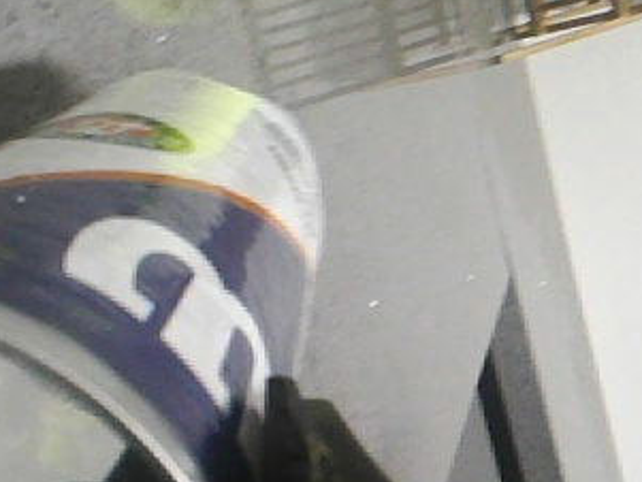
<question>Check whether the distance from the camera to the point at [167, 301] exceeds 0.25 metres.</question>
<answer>No</answer>
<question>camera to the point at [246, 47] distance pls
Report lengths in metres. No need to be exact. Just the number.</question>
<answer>0.42</answer>
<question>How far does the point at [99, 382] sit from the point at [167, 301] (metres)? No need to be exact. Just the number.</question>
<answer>0.02</answer>
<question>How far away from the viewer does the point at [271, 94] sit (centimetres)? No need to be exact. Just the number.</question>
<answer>44</answer>
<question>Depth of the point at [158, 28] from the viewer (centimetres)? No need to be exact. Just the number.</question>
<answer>34</answer>
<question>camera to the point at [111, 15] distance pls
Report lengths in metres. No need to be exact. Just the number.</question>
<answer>0.31</answer>
